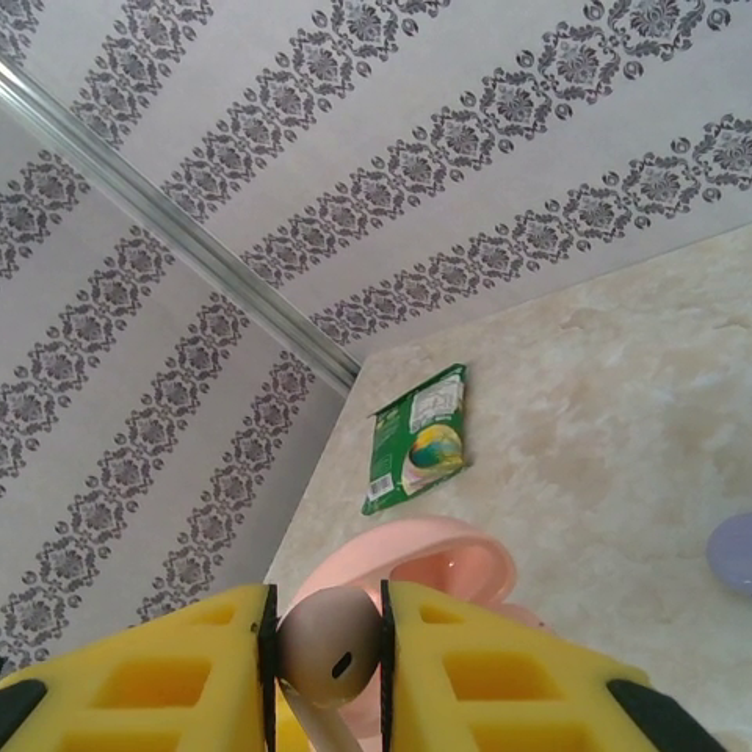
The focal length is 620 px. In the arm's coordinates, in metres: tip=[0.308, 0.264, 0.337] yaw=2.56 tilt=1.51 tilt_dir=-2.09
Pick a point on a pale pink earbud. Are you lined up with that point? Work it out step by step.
Pale pink earbud: at (329, 639)
Going straight down, the gripper lands at: (330, 615)
Error right in the picture ≈ 0.002 m
Error up in the picture ≈ -0.007 m
Picture right, in the arm's axes = (cos(yaw), sin(yaw)) = (cos(2.56), sin(2.56)) = (-0.836, 0.549)
Picture up, in the arm's axes = (-sin(yaw), cos(yaw)) = (-0.549, -0.836)
Move = error right * picture right + error up * picture up = 0.002 * (-0.836, 0.549) + (-0.007) * (-0.549, -0.836) = (0.002, 0.007) m
New position = tip + move = (0.308, 0.264) + (0.002, 0.007) = (0.310, 0.271) m
Length of the move = sqrt(0.002^2 + 0.007^2) = 0.007 m
Lined up (within 0.02 m)? 0.007 < 0.02, so yes
